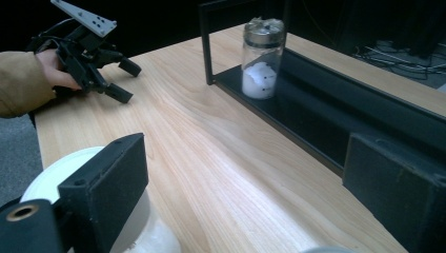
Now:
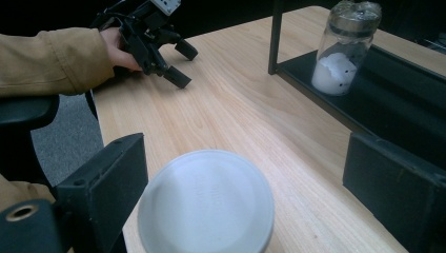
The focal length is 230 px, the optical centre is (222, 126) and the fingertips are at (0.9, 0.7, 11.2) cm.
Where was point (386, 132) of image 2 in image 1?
[300, 127]
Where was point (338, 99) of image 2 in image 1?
[263, 102]
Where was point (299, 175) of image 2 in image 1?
[226, 171]
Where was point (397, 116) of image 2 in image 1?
[311, 112]
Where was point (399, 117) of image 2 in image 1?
[313, 113]
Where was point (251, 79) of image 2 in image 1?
[191, 90]
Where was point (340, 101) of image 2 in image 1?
[265, 104]
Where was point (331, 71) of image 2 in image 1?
[254, 78]
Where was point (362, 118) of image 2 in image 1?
[282, 117]
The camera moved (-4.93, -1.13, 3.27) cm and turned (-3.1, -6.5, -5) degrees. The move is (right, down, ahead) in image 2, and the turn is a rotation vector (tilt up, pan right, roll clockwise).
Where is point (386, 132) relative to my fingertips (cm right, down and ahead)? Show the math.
Same point in image 1: (300, 127)
Lens distortion: small
Without the rotation = (300, 127) rotated by (3.1, 6.5, 5) degrees = (331, 123)
Disparity in x = 331 − 386 = -55 px
Pixels from centre = 331 − 222 = 109 px
Depth = (focal length × move right − pixels from centre × move ahead) / disparity = (230 × (-4.93) − 109 × 3.27) / (-55) = (-1133.9 − 356.43) / (-55) = -1490.33 / (-55) = 27.1 cm
Right of the camera ≈ 19.5 cm
Down from the camera ≈ 0.7 cm
Offset = (right, down, depth) − fingertips = (19.5, 0.7, 27.1) − (0.9, 0.7, 11.2) = (18.6, 0.0, 15.9) cm
Would the fingertips close on that exact spot? no
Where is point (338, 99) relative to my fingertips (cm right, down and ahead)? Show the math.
Same point in image 1: (263, 102)
Lens distortion: small
Without the rotation = (263, 102) rotated by (3.1, 6.5, 5) degrees = (294, 93)
Disparity in x = 294 − 338 = -44 px
Pixels from centre = 294 − 222 = 72 px
Depth = (focal length × move right − pixels from centre × move ahead) / disparity = (230 × (-4.93) − 72 × 3.27) / (-44) = (-1133.9 − 235.44) / (-44) = -1369.34 / (-44) = 31.1 cm
Right of the camera = (x − centre x) × depth / focal length = (338 − 222) × 31.1 / 230 = 15.7 cm
Down from the camera = (y − centre y) × depth / focal length = (99 − 126) × 31.1 / 230 = -3.7 cm
Offset = (right, down, depth) − fingertips = (15.7, -3.7, 31.1) − (0.9, 0.7, 11.2) = (14.8, -4.4, 19.9) cm
Would the fingertips close on that exact spot? no
